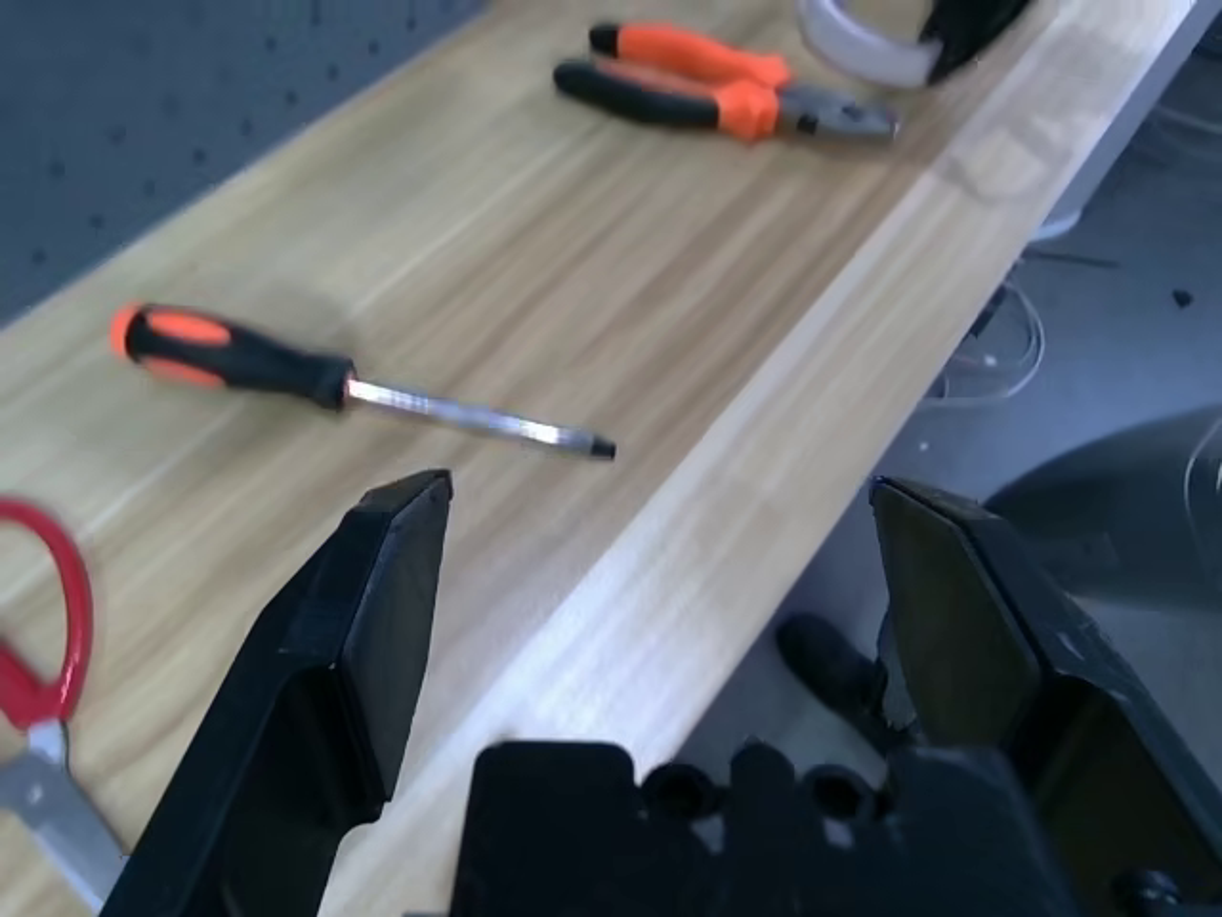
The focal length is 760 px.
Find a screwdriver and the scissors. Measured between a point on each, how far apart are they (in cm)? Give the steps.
Screwdriver: pixel (184, 344), depth ≈ 25.3 cm
Scissors: pixel (41, 791), depth ≈ 19.7 cm
Gap in the image plane ≈ 12.6 cm
Depth gap = 25.3 - 19.7 = 5.6 cm
Straight-line distance = √(gap in the image plane² + depth gap²) = √(12.6² + 5.6²) = 13.8 cm
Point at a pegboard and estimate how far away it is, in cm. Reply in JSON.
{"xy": [138, 104], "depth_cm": 27.9}
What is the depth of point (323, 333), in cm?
28.2
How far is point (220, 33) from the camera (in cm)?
28.8
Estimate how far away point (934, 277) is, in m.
0.298
